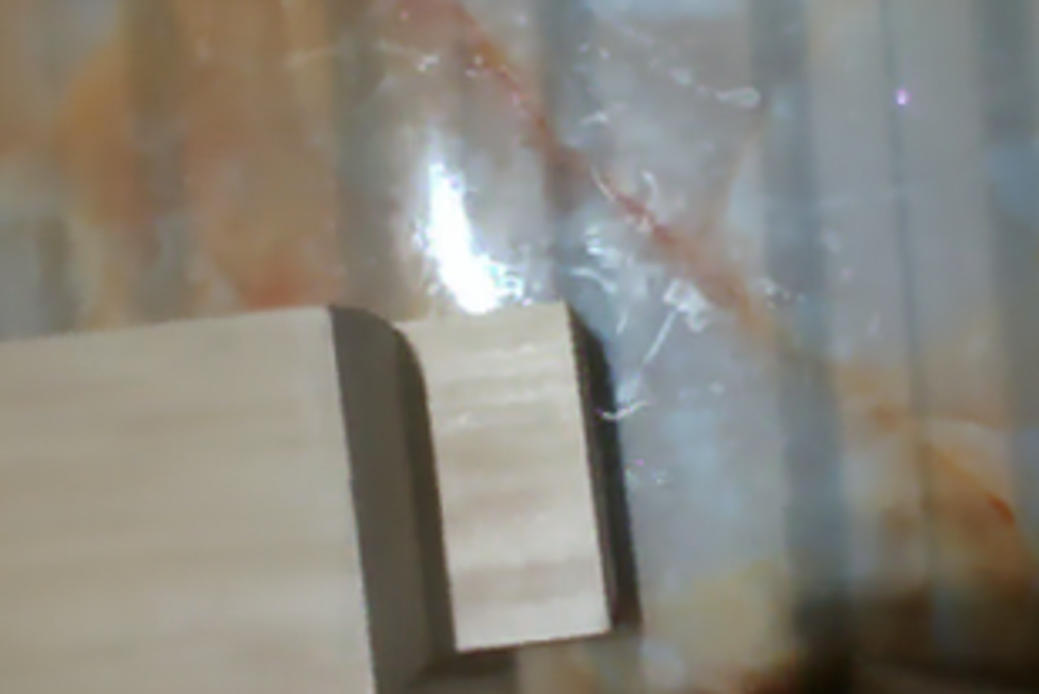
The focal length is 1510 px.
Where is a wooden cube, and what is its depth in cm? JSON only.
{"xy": [501, 357], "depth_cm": 26.3}
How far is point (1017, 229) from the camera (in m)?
0.31
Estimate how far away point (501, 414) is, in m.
0.26
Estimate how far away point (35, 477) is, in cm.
21.1
